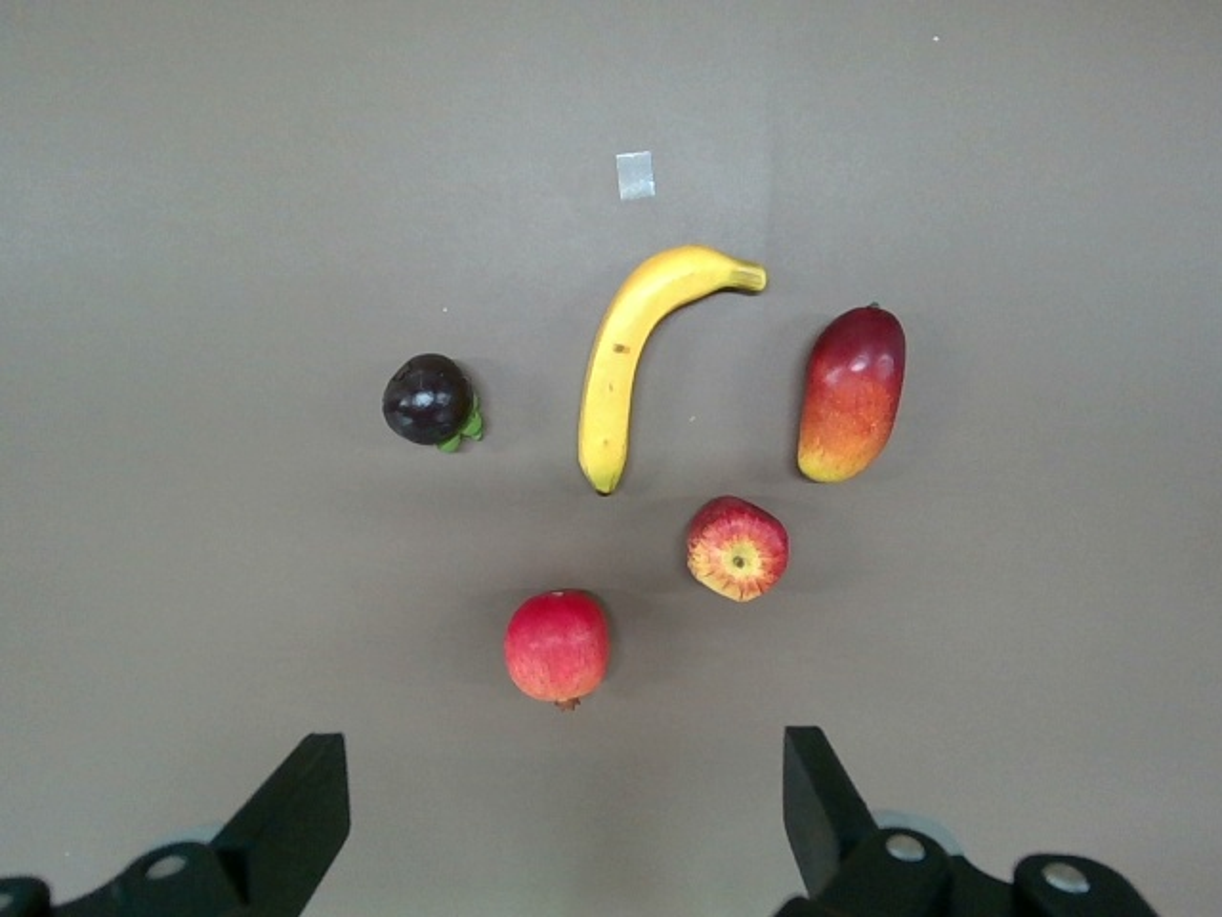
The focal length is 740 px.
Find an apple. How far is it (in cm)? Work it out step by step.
Pixel: (736, 539)
Edge pixels: (690, 526), (784, 573)
Apparent size = √((784 - 690)² + (573 - 526)²) = 105 px
True size ≈ 7.0 cm
Distance from the camera = focal length × true size / apparent size = 740 × 7.0 / 105 = 49.3 cm
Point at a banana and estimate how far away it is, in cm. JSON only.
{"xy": [680, 276], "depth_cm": 49.1}
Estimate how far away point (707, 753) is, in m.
0.596
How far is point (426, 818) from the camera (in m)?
0.620
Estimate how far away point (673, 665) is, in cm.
58.2
